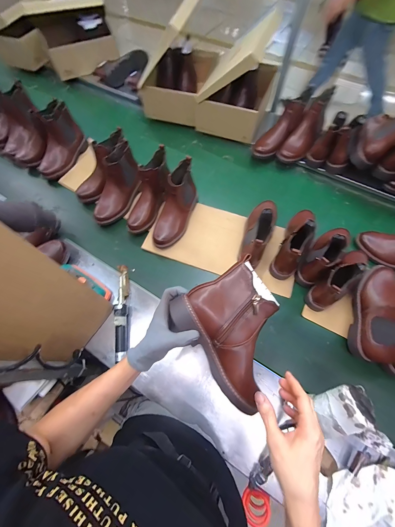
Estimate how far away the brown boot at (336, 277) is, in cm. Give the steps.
Endpoints: (310, 309), (365, 254)
Physical size ≈ 21.9 cm
Size in the image = sqrt((365 - 310)^2 + (309 - 254)^2) = 78 px
Focal length ≈ 220 px
Depth = focal length * physical size / size in the image = 220 * 21.9 / 78 = 61.8 cm
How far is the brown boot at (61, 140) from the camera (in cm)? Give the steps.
Endpoints: (55, 100), (54, 181)
Physical size ≈ 34.1 cm
Size in the image = sqrt((55 - 54)^2 + (181 - 100)^2) = 81 px
Depth = focal length * physical size / size in the image = 220 * 34.1 / 81 = 92.6 cm
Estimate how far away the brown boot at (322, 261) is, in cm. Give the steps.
Endpoints: (343, 228), (302, 286)
Physical size ≈ 21.4 cm
Size in the image = sqrt((343 - 302)^2 + (286 - 228)^2) = 71 px
Depth = focal length * physical size / size in the image = 220 * 21.4 / 71 = 66.3 cm
